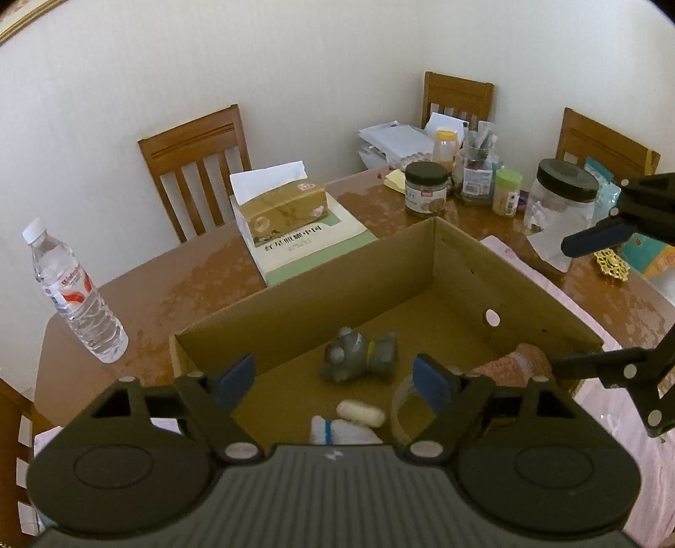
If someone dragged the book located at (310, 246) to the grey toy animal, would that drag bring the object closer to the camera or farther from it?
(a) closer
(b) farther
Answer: (a) closer
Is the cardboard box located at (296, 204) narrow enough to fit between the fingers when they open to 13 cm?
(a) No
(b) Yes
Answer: (b) Yes
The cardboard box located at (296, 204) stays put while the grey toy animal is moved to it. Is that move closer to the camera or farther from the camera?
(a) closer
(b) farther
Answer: (b) farther
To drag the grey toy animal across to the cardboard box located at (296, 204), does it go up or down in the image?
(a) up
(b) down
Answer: (a) up
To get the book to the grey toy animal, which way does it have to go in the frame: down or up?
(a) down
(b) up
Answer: (a) down
